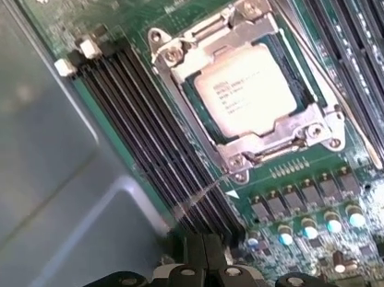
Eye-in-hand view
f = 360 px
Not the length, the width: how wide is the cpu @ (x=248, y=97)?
4.2 cm
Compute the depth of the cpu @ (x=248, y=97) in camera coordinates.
18.6 cm
